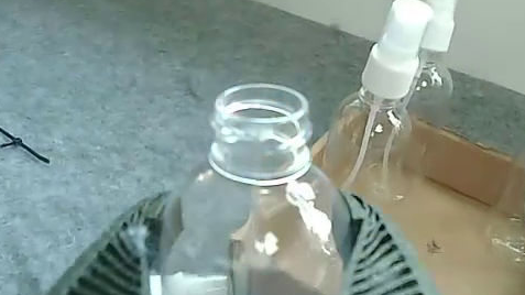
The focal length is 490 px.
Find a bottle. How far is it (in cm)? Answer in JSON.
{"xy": [255, 228], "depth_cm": 10.0}
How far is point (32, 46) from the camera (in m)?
0.452
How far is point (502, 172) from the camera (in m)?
0.311
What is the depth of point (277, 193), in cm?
10.1
